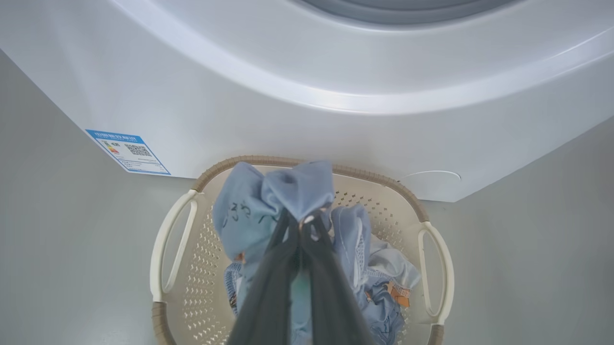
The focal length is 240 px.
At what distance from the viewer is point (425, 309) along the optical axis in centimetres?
24.9

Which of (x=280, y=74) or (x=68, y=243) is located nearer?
(x=280, y=74)

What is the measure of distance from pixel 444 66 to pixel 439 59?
10mm

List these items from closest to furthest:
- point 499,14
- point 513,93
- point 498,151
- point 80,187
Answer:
point 499,14
point 513,93
point 498,151
point 80,187

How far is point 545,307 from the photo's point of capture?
390mm

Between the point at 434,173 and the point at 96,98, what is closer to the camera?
the point at 96,98

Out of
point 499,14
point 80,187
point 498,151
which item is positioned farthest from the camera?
point 80,187

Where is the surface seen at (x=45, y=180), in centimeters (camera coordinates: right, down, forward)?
(-41.7, 2.1, 35.2)

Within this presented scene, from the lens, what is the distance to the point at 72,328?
0.914 feet

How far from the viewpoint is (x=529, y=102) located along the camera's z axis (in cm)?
20.9

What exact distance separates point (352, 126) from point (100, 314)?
39.8 centimetres

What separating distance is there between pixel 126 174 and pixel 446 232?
22.17 inches

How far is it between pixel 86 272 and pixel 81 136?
0.231 meters

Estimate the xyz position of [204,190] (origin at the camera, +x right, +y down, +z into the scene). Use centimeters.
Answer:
(-11.9, 2.7, 27.3)

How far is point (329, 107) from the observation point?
23.1cm

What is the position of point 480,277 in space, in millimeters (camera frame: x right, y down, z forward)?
(297, 191, 398)

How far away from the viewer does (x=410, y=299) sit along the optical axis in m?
0.268

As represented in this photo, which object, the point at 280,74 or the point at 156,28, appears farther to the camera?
the point at 280,74

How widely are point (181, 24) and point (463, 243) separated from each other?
512mm

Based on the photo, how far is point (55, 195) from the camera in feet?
1.139

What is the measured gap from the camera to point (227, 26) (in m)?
0.172

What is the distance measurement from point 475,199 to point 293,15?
0.490m

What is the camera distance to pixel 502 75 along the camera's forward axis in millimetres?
197
